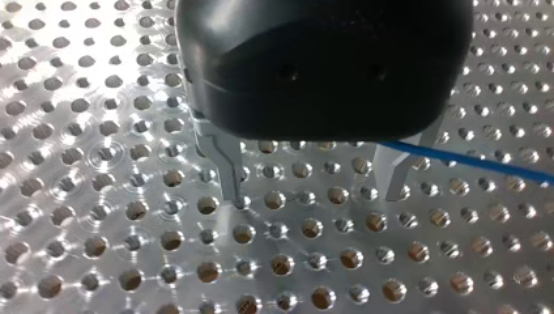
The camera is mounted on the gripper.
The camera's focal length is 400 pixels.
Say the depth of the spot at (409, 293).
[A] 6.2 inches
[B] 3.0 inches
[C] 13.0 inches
[A] 6.2 inches

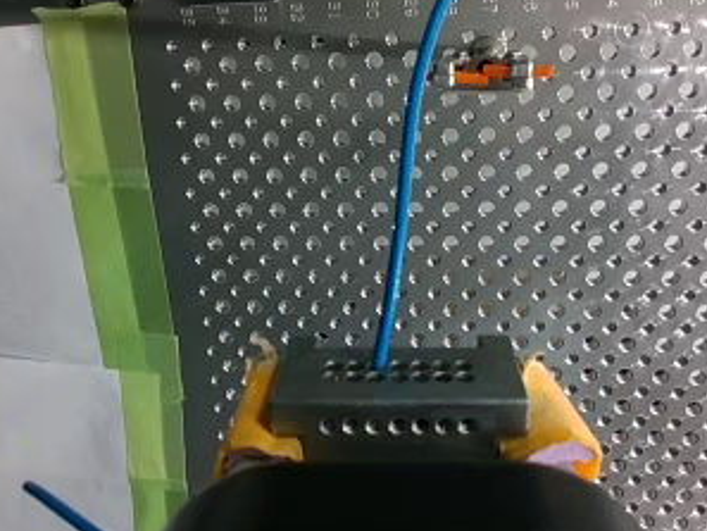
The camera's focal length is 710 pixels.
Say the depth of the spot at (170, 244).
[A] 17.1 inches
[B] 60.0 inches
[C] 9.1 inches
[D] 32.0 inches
[A] 17.1 inches

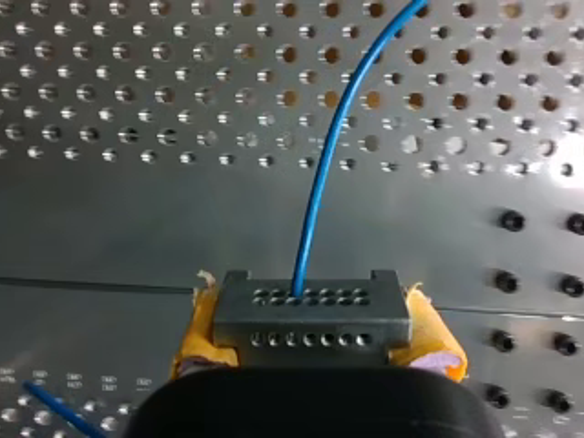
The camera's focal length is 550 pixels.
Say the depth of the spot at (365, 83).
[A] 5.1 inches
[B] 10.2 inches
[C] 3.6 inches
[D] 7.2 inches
[B] 10.2 inches

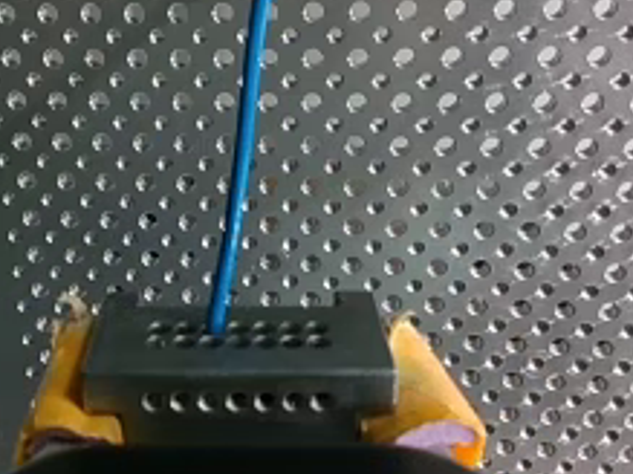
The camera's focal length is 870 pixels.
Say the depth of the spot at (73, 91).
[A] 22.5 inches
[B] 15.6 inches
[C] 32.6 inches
[B] 15.6 inches

